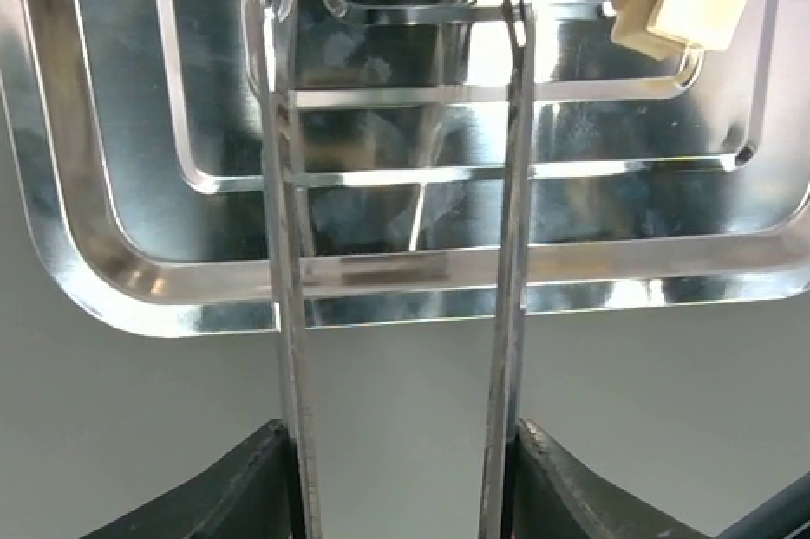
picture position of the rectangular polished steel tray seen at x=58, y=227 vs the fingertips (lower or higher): higher
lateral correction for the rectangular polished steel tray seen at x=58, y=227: left
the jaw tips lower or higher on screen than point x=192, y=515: higher
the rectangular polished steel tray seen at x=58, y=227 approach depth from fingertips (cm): 7
